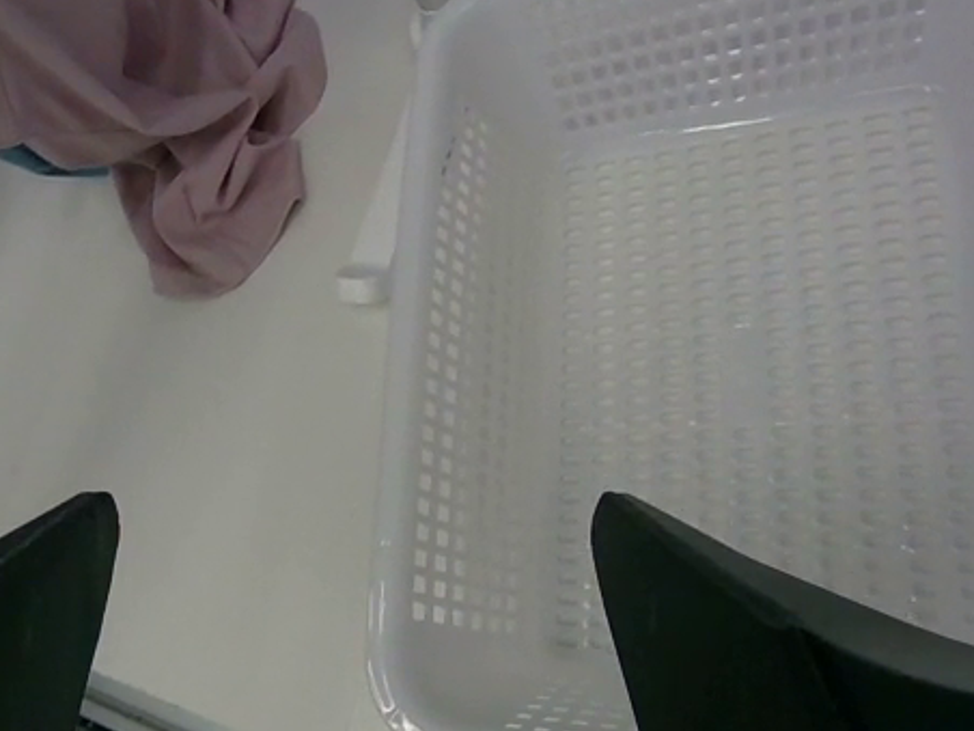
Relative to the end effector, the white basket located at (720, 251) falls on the right.
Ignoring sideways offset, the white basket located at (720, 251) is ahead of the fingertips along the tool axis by 9 in.
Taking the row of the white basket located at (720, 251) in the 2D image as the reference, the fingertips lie below it.
